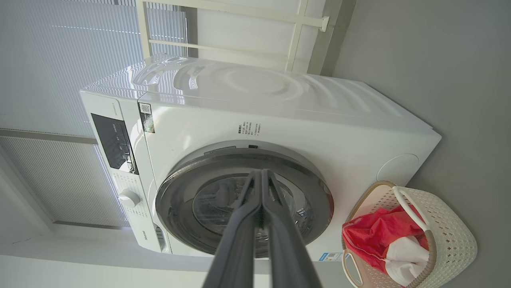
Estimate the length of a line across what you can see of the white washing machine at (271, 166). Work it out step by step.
Physical size ≈ 77.9 cm
Endpoints: (99, 145), (406, 183)
Size in pixels = √((406 - 99)² + (183 - 145)²) = 309 px
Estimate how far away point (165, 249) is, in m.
0.713
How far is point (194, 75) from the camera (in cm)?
58.1
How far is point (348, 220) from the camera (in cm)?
59.1
